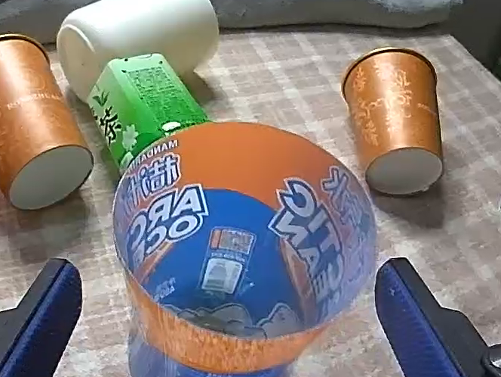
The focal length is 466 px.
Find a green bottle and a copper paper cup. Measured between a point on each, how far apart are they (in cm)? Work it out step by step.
Green bottle: at (144, 111), depth ≈ 23.7 cm
Copper paper cup: at (20, 123), depth ≈ 21.9 cm
Gap in the image plane ≈ 6.3 cm
Depth gap = 23.7 - 21.9 = 1.8 cm
Total distance = √(gap in the image plane² + depth gap²) = √(6.3² + 1.8²) = 6.6 cm
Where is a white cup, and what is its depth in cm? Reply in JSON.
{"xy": [140, 35], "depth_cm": 28.3}
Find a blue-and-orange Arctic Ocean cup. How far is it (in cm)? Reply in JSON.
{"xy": [242, 282], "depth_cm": 11.1}
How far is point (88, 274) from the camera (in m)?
0.225
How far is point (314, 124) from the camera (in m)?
0.342
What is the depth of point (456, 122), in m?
0.377
